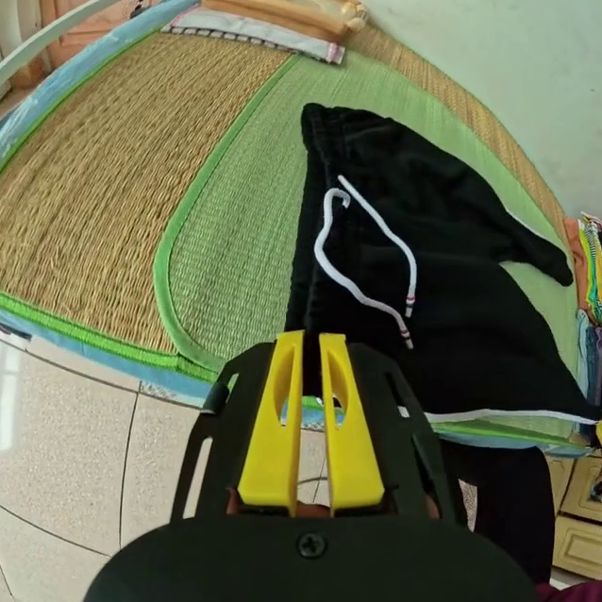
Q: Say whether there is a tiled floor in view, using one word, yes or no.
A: Yes
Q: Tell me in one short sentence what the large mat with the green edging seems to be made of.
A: It seems to be made of woven straw or a similar plant fibre.
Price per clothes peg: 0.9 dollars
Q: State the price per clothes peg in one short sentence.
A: The price per clothes peg is 0.9 dollars.
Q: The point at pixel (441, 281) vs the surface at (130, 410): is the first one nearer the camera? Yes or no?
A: yes
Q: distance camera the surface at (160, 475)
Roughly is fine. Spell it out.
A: seven hundred thirty-one millimetres
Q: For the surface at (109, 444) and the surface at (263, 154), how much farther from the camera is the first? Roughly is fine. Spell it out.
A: three hundred thirty millimetres
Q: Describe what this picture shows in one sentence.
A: A black and yellow gripper is held in front of a black garment with white cords, which lies on a woven mat in a room with a tiled floor.
